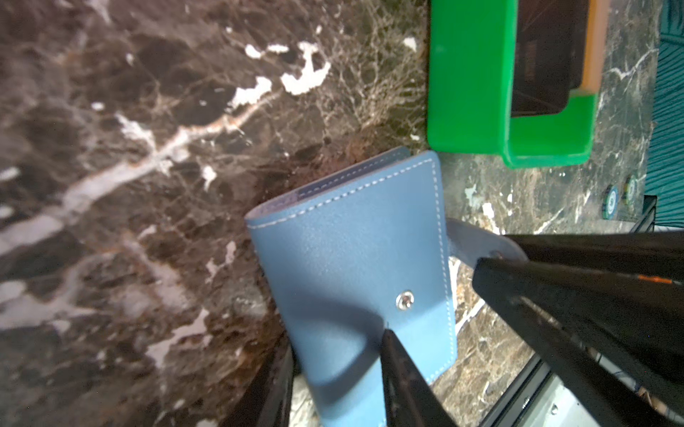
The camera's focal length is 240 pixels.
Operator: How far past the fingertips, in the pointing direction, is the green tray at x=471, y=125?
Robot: 0.038m
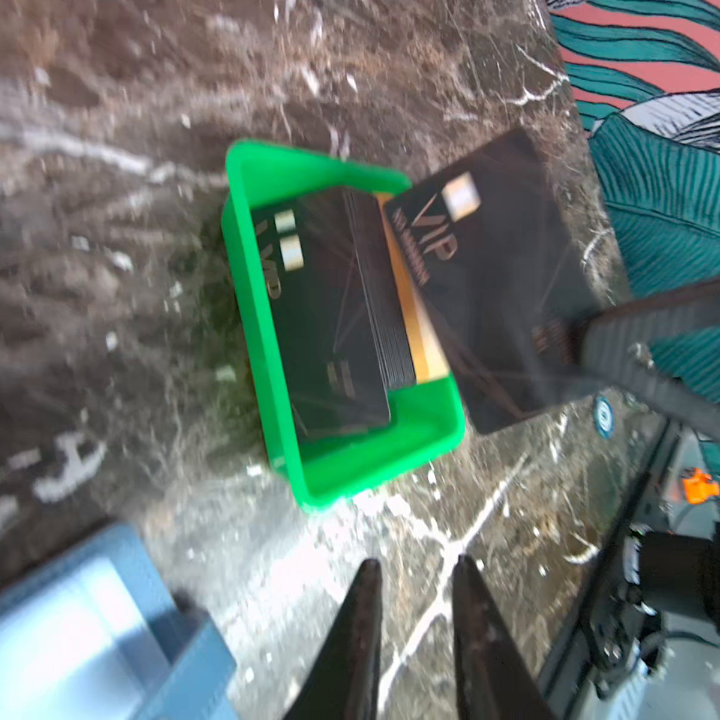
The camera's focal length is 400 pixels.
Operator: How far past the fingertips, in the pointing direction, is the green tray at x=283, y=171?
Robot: 0.116m
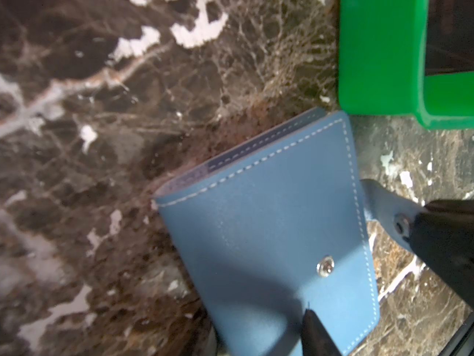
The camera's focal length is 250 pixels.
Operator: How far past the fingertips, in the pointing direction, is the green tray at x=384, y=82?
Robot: 0.034m
